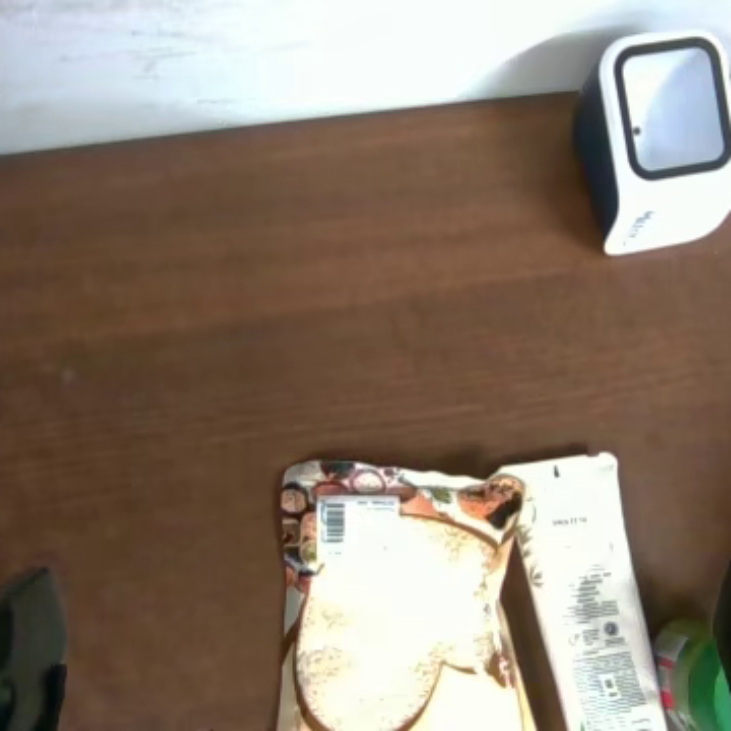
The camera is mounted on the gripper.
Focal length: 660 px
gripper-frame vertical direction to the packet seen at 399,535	down
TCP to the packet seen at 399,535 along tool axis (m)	0.239
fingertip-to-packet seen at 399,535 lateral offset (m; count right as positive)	+0.002
